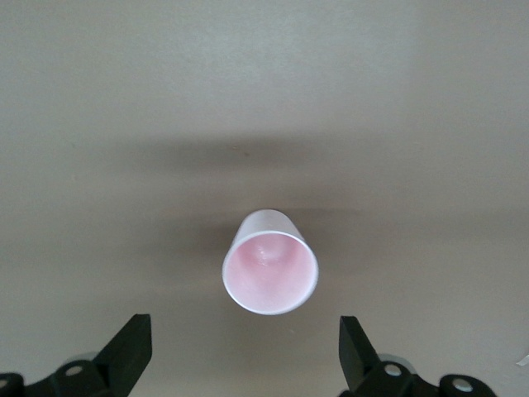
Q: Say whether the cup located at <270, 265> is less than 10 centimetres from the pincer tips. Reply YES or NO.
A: NO
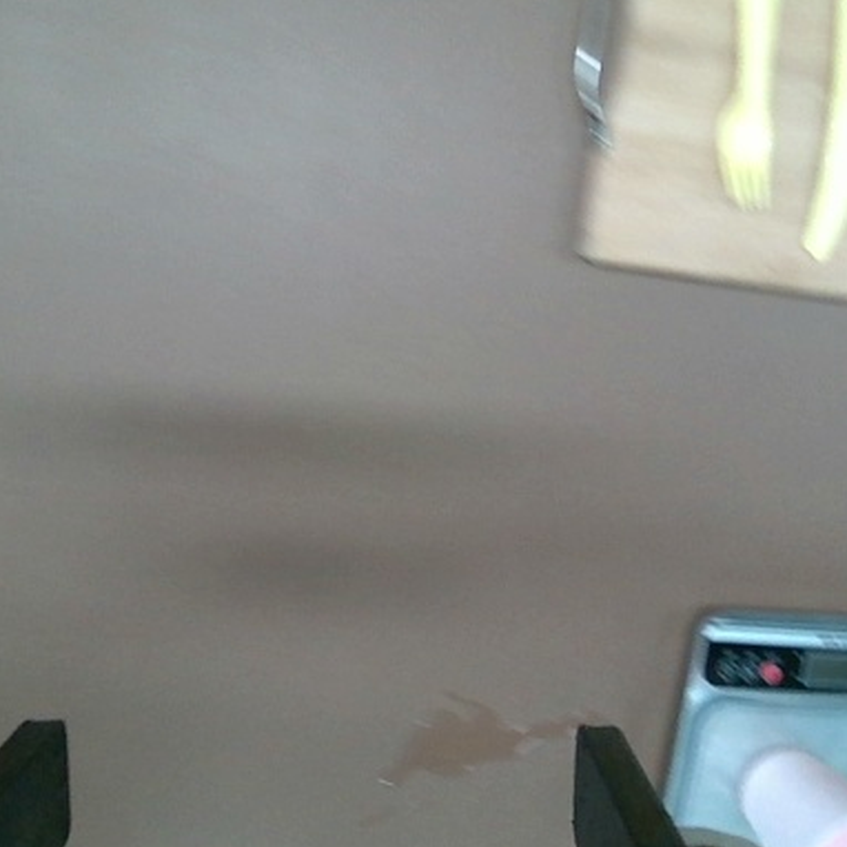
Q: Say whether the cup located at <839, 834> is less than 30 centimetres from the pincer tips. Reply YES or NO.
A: NO
